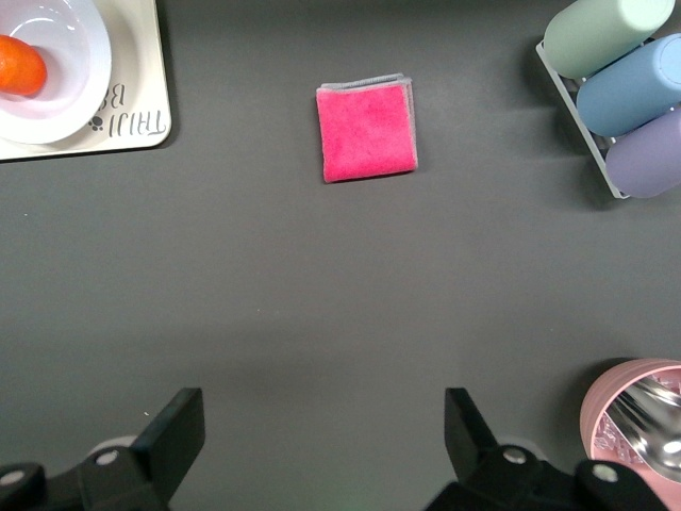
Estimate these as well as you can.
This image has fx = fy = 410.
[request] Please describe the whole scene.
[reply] A gray surface is seen from above, with a folded pink cloth near the top middle and a tray holding a plate with an orange item in the top left corner. Green, blue and purple cups rest on a white rack at the top right, and a pink container with a shiny metal utensil is at the lower right. Two black gripper fingers reach in from the bottom edge.
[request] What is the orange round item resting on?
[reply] It is resting on a white plate.
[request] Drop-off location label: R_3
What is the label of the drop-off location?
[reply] R_3
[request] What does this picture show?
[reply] It shows a robot gripper over a gray surface with a few household items, such as a cloth, cups and a plate, spread around it.
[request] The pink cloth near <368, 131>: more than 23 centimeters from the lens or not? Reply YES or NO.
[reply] YES.
